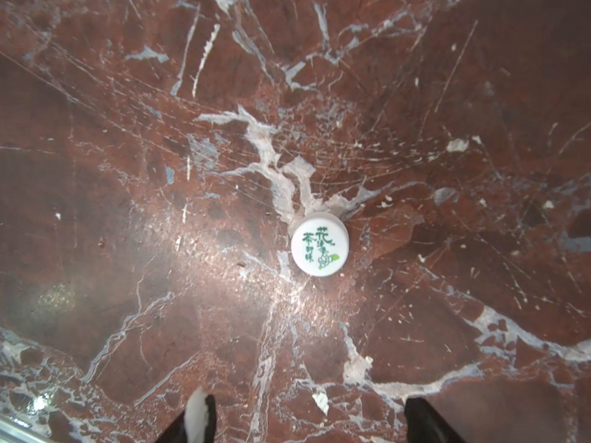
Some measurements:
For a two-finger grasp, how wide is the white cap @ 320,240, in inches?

1.2

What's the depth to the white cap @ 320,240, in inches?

5.5

